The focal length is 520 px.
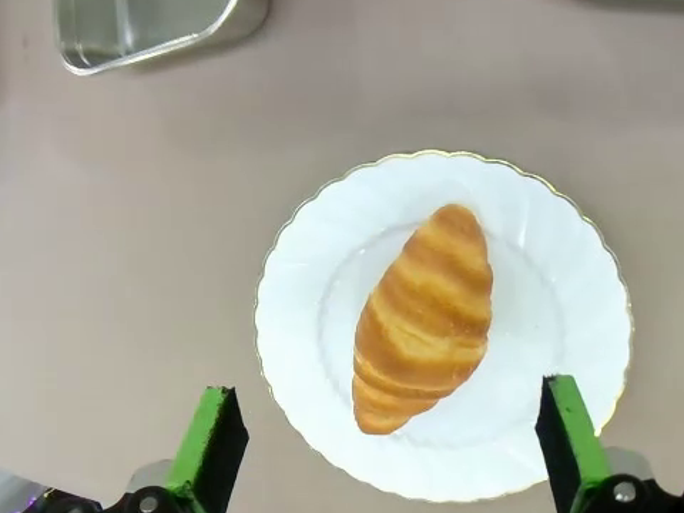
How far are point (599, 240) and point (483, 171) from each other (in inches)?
2.76

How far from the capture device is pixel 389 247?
279 mm

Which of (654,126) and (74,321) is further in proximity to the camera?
(74,321)

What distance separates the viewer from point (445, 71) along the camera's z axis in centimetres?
25.6

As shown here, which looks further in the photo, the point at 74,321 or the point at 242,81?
the point at 74,321

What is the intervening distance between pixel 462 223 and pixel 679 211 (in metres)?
0.125

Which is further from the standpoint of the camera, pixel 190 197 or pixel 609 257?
pixel 190 197

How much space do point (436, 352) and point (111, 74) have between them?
274mm

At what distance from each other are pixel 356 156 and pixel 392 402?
5.43 inches

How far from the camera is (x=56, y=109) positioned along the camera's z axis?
332 mm

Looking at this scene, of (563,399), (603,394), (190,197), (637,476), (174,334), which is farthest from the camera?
(174,334)

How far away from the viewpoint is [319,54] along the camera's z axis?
0.272m

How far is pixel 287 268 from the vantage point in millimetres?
298

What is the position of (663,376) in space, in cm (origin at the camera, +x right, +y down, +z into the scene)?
(19.4, 7.1, 26.2)

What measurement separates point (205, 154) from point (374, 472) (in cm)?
23.1

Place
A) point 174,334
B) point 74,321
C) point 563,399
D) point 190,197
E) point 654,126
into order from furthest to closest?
point 74,321
point 174,334
point 190,197
point 654,126
point 563,399

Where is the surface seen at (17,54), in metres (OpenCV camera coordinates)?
(-0.259, -0.162, 0.331)

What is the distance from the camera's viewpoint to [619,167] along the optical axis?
0.796 ft

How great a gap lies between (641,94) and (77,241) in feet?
1.264

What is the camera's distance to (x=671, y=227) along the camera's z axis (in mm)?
241

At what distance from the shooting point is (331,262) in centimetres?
29.0

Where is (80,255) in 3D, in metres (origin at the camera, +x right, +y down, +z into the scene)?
(-0.200, -0.003, 0.358)

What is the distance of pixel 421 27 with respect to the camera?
253 millimetres
